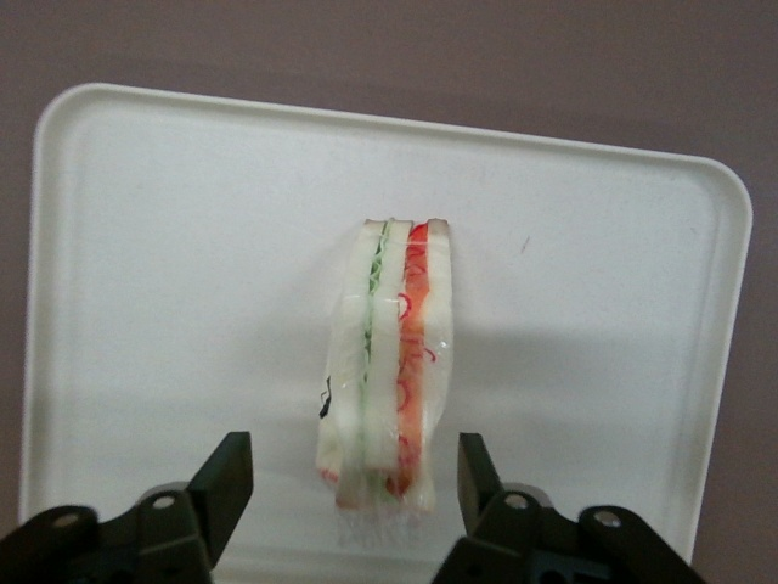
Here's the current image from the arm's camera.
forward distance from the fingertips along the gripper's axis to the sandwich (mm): 19
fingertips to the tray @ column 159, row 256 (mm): 163
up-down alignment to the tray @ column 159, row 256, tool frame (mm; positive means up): 59
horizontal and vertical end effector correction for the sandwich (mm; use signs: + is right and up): (10, 22)
